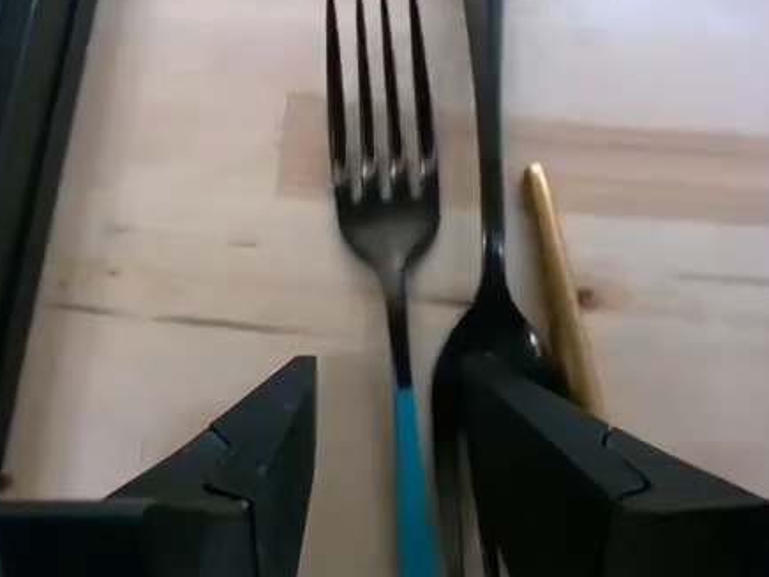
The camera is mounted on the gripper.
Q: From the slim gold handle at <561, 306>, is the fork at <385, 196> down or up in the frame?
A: up
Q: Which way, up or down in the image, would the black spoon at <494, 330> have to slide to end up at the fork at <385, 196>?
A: up
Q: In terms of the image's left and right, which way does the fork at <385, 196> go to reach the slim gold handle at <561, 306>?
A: right
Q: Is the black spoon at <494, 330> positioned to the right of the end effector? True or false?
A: true
